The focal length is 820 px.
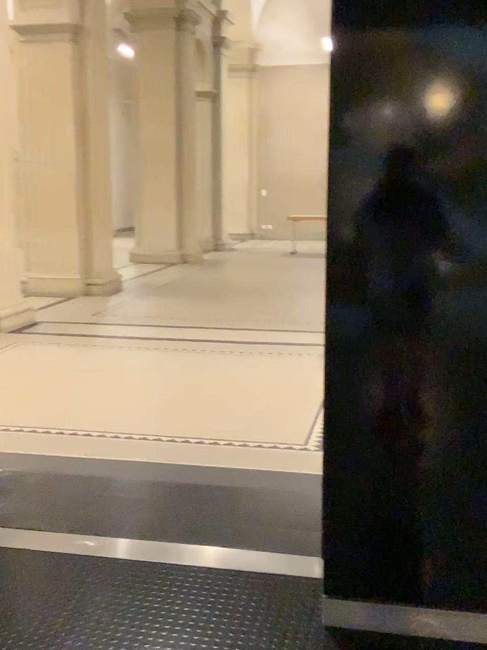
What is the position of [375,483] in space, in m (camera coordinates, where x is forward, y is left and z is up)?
(2.53, -0.40, -0.48)

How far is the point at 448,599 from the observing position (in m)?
2.54

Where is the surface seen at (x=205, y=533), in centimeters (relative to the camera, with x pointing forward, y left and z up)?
(322, 15, -81)

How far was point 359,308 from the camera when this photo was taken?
2425 mm

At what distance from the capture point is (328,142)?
2.38m

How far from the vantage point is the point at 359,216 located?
2.38 metres

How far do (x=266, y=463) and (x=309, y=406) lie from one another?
816 millimetres

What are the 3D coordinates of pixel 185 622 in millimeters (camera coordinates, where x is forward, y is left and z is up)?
(2618, 183, -940)

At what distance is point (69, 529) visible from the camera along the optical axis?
3241 mm

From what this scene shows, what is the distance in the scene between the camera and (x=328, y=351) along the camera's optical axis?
2467mm

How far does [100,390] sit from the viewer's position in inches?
193

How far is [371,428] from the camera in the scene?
2494mm

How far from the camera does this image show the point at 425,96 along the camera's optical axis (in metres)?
2.30
